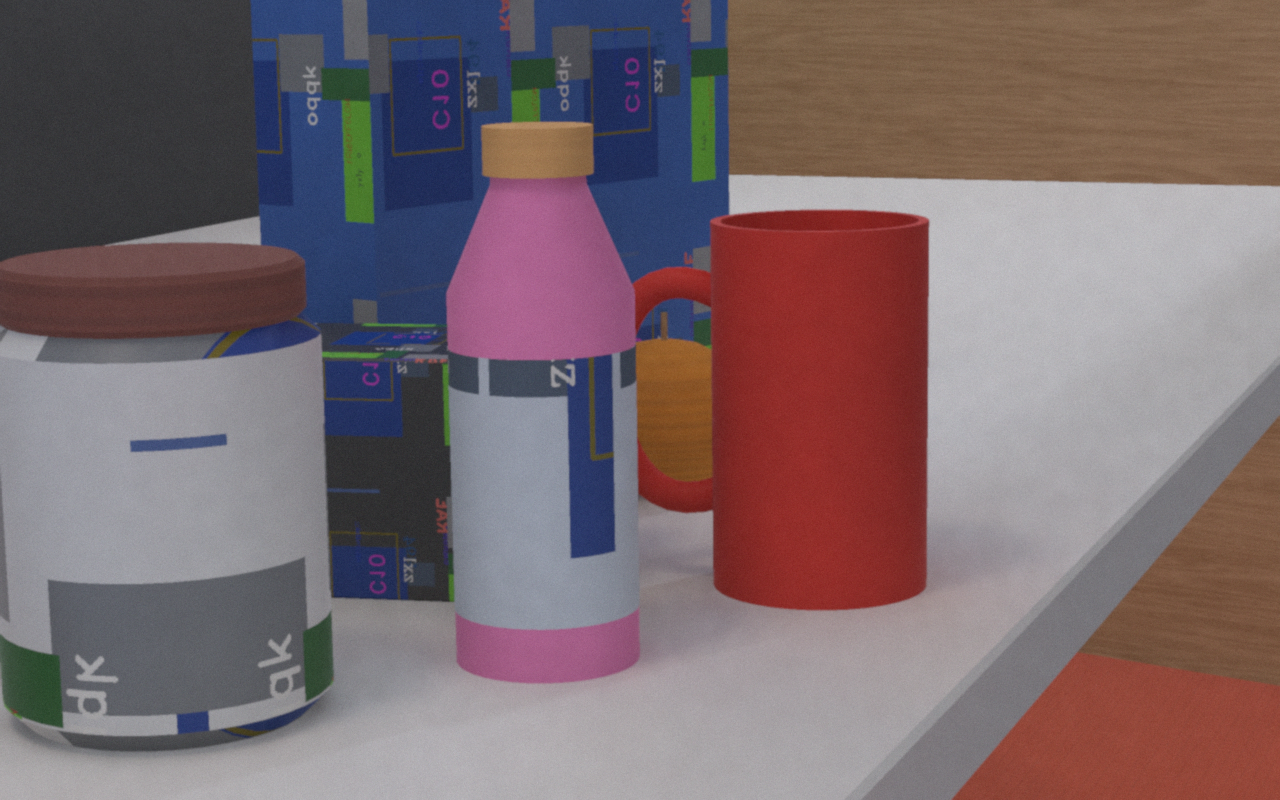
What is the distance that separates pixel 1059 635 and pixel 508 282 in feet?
0.738

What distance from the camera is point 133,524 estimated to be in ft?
1.924

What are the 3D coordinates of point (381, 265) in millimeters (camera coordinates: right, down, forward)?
(-87, -45, 815)

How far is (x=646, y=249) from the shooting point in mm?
929

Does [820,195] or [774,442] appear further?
[820,195]

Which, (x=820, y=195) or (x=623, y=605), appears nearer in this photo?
(x=623, y=605)

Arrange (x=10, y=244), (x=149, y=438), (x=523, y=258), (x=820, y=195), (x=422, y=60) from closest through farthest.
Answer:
(x=149, y=438), (x=523, y=258), (x=422, y=60), (x=10, y=244), (x=820, y=195)

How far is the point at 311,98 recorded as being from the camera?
82.0cm

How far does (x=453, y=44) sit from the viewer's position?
2.731ft

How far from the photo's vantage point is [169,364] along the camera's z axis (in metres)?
0.581

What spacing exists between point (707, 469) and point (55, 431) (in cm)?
33.1

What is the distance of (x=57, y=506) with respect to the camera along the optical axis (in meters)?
0.589

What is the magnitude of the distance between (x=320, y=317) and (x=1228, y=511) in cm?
286.6

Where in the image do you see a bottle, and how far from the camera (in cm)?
[543,421], 64.3 cm

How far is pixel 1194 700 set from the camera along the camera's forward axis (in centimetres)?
345.5

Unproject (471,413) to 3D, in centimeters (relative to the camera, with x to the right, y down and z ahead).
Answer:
(-4.5, 0.4, 65.0)

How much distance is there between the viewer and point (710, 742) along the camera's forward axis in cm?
60.4

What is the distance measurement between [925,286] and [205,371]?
240mm
